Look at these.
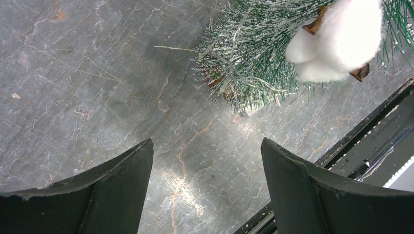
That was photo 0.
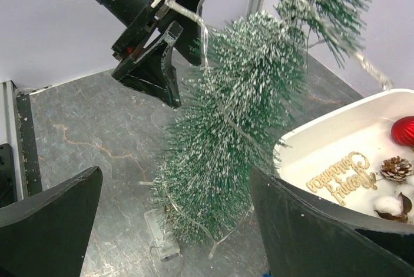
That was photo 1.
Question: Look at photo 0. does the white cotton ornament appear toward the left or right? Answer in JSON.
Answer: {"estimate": "right"}

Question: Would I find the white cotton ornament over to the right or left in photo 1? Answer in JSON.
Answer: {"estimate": "right"}

